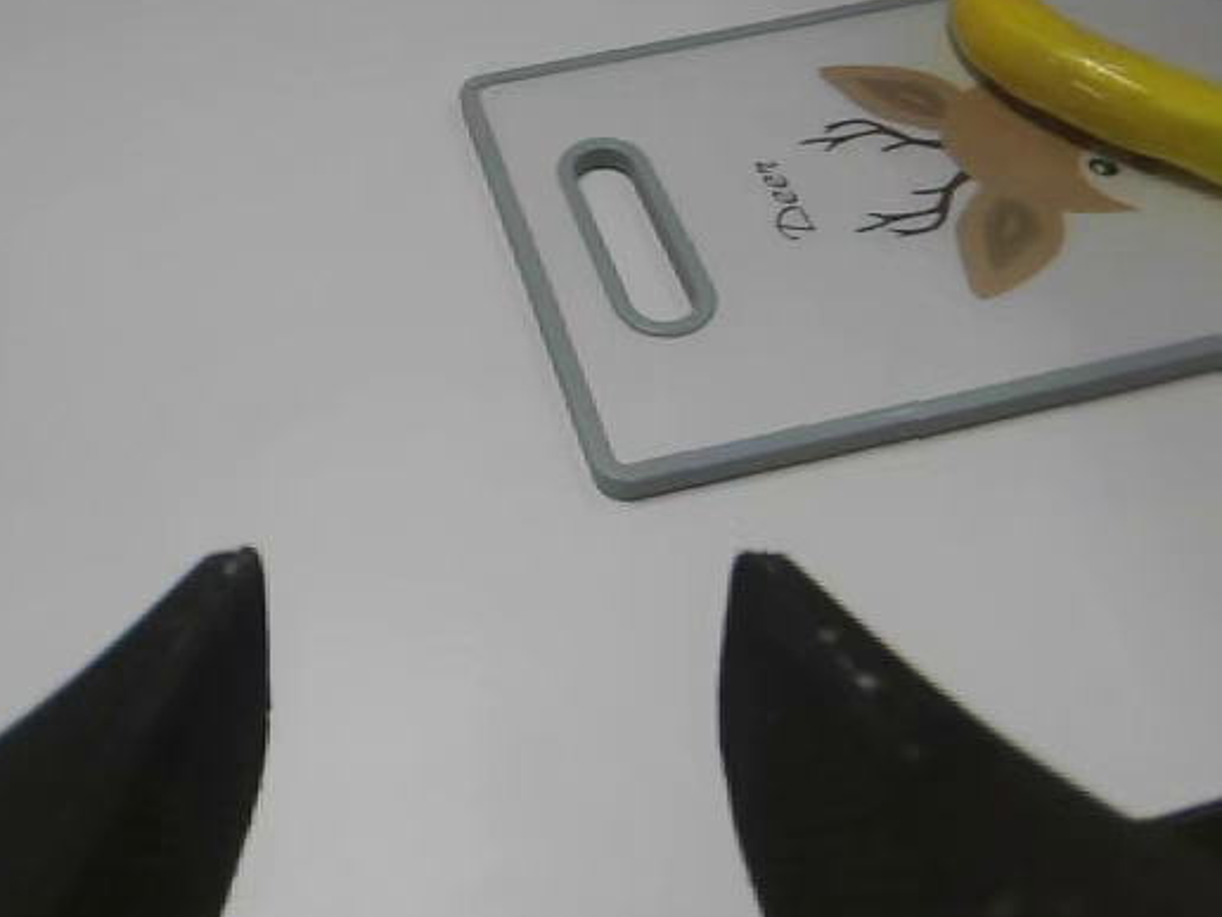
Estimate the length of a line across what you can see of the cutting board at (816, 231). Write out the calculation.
Actual size ≈ 25.7 cm
Endpoints: (528, 294), (1146, 161)
Apparent size = √((1146 - 528)² + (294 - 161)²) = 632 px
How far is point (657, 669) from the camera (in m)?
0.355
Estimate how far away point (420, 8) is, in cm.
57.4
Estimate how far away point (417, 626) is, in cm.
36.7
